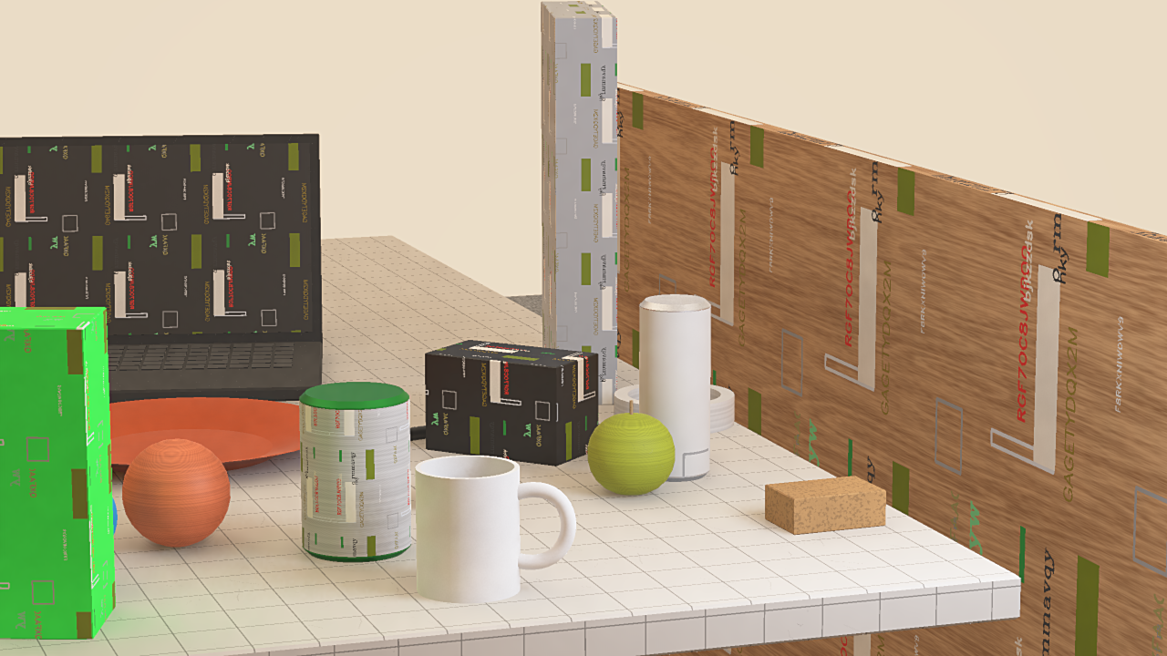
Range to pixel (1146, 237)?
2.24m.
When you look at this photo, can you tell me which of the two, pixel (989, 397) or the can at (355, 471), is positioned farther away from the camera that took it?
Pixel (989, 397) is further away.
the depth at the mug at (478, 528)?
It's about 1.85m away.
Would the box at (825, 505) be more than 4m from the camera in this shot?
no
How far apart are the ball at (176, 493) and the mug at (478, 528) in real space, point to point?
The distance is about 0.23m.
